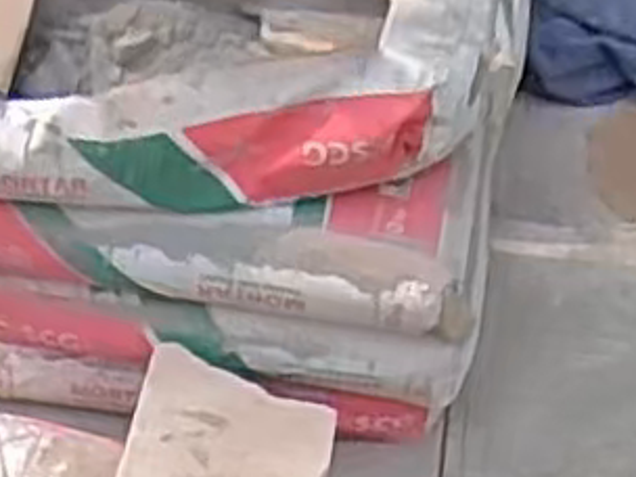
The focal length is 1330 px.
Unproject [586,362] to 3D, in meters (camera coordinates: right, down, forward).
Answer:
(0.318, 0.149, 1.615)

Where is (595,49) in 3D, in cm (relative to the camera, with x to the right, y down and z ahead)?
(39.4, -26.8, 199.6)

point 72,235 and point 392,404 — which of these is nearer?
point 72,235

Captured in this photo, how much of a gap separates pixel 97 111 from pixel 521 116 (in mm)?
892

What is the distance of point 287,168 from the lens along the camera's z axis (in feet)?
4.251

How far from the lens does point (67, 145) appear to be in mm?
1273

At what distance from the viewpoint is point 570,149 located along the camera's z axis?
195.6 cm

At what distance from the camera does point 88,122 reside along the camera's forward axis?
1.250 m

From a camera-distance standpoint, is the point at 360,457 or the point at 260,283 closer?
the point at 260,283

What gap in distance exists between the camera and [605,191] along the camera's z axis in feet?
6.354

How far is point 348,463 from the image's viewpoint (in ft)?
4.911

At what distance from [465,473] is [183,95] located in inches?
21.97

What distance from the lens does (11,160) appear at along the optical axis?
1278mm

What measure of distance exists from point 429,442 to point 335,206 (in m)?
0.351

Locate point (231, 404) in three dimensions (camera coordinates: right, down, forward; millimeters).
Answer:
(-85, 163, 1302)

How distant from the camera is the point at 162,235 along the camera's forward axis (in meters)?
1.328

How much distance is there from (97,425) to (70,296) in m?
0.168

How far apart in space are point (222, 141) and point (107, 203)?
0.133 m

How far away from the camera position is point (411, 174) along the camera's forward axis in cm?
131.7

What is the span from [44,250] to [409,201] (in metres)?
0.377
